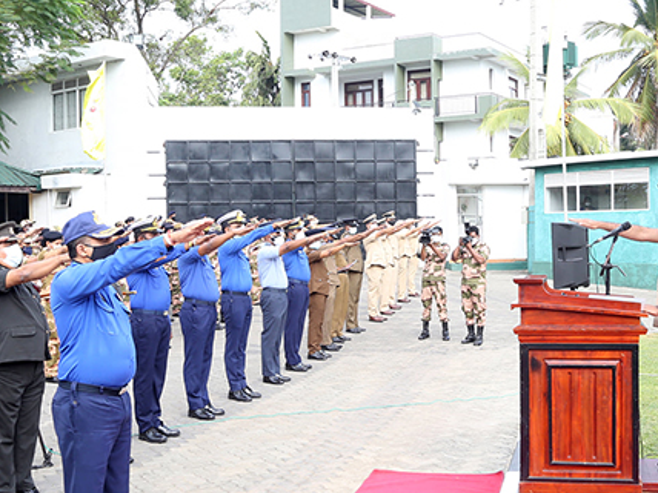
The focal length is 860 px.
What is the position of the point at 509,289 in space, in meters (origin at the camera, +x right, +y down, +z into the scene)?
(4.82, 1.14, 22.53)

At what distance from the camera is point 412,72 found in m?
36.6

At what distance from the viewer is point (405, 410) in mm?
8804

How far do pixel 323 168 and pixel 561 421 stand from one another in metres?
18.3

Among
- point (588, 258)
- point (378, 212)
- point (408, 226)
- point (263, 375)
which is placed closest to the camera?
point (588, 258)

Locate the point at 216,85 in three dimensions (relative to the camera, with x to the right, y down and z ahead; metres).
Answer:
(-4.72, -6.83, 37.04)

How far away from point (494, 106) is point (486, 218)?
5.26 m

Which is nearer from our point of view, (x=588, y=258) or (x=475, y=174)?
(x=588, y=258)

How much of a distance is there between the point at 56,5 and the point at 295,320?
451 inches

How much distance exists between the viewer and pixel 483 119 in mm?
34075

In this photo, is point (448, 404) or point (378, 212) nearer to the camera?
point (448, 404)

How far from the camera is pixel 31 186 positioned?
24.1 m

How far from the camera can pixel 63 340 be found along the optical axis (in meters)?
4.56

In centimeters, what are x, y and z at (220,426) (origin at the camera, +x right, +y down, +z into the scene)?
(-104, 174, 840)

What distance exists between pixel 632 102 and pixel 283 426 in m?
26.5

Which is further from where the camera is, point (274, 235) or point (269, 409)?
point (274, 235)

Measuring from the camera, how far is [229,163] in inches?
922

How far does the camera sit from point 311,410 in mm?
8969

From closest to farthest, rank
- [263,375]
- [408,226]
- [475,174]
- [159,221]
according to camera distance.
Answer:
[263,375]
[159,221]
[408,226]
[475,174]

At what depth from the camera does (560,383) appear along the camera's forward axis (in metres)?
5.38

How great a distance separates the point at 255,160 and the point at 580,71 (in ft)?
48.6

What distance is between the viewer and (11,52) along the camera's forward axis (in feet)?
71.0

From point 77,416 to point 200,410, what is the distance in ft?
14.6
